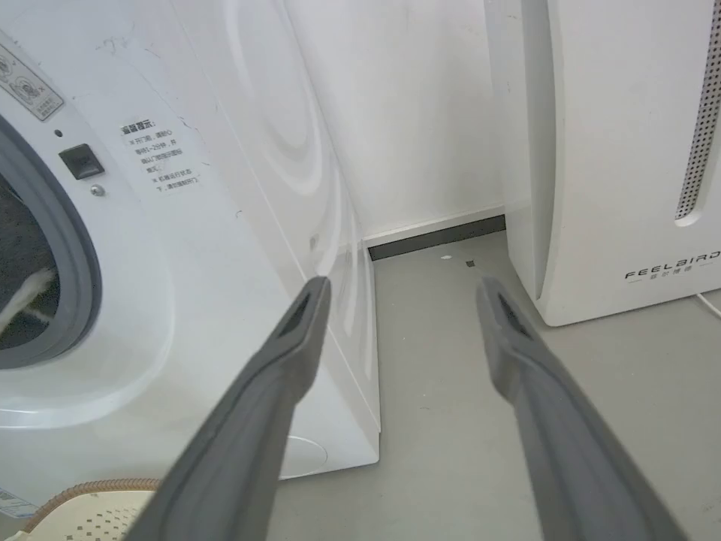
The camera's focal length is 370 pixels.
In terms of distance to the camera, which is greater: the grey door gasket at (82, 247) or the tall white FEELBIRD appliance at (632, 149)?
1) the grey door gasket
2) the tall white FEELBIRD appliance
2
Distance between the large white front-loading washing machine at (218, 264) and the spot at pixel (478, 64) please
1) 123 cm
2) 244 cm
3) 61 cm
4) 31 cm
3
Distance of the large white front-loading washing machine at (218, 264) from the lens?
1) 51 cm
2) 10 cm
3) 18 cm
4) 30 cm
4
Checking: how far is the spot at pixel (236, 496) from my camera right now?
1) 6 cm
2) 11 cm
1
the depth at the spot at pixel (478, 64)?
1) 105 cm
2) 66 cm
2
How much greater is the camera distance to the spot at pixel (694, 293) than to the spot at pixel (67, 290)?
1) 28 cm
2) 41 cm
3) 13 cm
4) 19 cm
4
